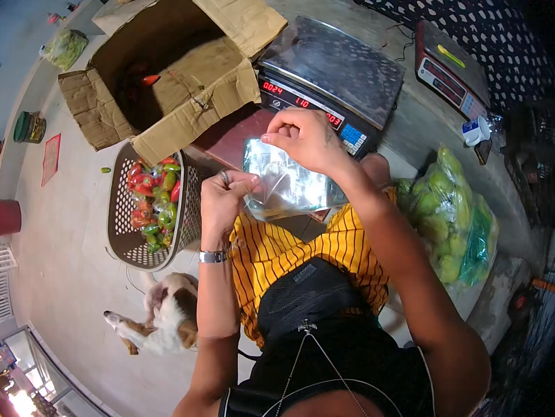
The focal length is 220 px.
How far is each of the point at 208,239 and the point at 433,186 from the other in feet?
2.199

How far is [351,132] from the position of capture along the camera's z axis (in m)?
0.481

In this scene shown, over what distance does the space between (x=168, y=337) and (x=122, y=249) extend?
394mm

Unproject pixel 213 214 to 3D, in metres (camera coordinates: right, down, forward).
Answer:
(-0.102, 0.010, 0.331)

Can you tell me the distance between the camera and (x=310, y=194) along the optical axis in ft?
1.763

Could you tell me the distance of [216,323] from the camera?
34.1 centimetres

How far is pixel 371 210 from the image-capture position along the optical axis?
0.306m

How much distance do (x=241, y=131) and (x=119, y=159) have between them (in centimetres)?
45.0

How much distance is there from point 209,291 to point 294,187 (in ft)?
1.073

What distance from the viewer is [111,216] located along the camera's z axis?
591mm

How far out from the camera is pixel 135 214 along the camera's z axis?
0.690 m

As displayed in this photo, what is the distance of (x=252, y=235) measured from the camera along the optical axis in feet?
1.640

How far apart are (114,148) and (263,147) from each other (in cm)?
96.4

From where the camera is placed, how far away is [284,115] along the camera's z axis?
0.298 meters

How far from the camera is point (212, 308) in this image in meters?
0.343

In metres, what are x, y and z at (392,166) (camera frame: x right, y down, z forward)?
(0.564, -0.197, 0.919)

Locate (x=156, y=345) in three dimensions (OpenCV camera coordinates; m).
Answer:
(-0.453, 0.538, 0.604)

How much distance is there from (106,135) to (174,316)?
2.386ft
